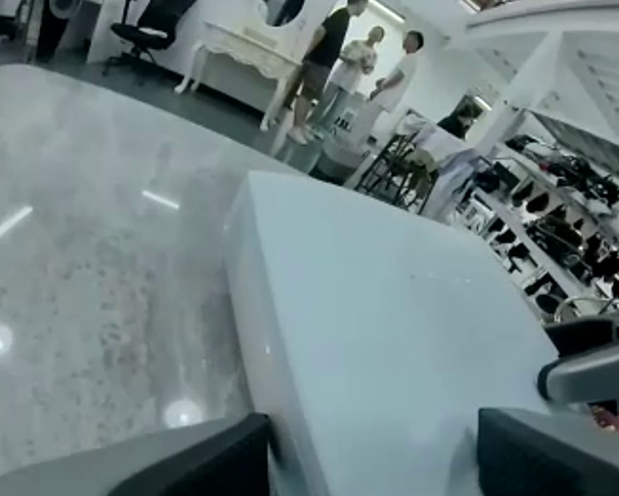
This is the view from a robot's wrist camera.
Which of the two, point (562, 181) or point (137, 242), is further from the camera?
point (562, 181)

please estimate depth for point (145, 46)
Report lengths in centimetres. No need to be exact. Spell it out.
two hundred forty centimetres

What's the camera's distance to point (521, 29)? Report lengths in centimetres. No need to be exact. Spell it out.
two hundred twelve centimetres

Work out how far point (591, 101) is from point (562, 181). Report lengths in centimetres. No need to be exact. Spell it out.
two hundred thirty centimetres

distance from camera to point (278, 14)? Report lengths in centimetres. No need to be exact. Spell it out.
two hundred fifty-three centimetres

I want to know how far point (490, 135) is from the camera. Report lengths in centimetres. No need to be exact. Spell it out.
two hundred twelve centimetres

